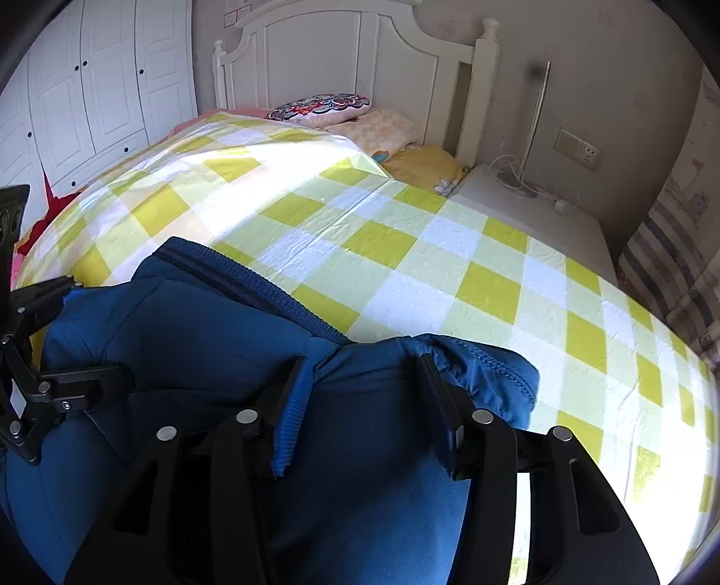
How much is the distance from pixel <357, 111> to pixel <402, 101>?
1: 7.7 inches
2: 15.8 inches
1: 7.7 inches
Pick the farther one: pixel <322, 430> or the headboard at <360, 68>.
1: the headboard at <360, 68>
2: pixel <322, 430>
1: the headboard at <360, 68>
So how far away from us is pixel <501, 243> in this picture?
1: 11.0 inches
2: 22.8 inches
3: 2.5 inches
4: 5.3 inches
1: 11.0 inches
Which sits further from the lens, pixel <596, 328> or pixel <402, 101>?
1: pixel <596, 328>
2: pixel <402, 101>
2: pixel <402, 101>
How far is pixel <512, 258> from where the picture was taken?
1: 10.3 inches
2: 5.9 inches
1: 10.3 inches
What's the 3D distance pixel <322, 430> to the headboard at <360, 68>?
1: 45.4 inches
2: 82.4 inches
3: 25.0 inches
1: 45.4 inches
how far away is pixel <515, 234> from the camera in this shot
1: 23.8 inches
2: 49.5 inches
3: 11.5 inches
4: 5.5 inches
3: 11.5 inches
